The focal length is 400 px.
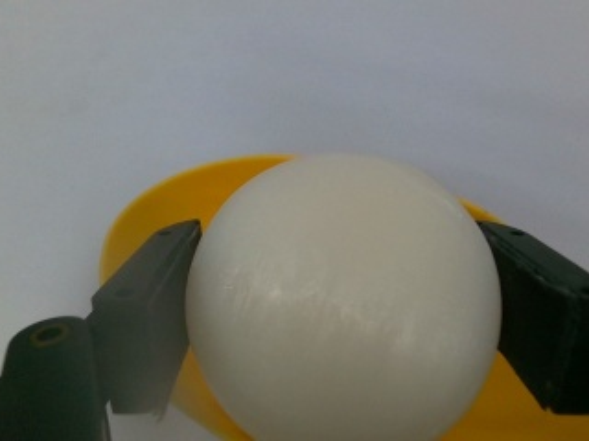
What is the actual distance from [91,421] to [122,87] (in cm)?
19.4

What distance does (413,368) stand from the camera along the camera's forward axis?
0.223 ft

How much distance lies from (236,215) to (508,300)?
0.192ft

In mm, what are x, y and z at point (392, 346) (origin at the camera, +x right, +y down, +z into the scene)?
(17, 22, 68)

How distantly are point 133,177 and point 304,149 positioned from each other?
7.9 cm

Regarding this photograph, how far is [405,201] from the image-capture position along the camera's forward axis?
0.080 meters

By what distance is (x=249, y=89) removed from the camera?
0.198m

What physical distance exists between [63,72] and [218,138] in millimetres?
100

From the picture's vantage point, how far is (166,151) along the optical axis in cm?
18.8

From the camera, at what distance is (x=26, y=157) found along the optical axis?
0.639 ft

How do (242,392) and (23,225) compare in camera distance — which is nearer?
(242,392)

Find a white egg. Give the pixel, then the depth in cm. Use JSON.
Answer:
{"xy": [341, 294], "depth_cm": 7.0}

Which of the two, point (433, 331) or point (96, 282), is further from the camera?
point (96, 282)

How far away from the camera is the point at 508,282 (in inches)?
3.19

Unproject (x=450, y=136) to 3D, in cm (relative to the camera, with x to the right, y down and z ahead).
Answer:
(7.0, -3.8, 17.8)

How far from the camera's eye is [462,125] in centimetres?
17.9

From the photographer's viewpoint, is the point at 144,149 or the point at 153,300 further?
the point at 144,149

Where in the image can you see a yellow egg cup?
(153, 228)

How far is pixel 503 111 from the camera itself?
0.180 metres
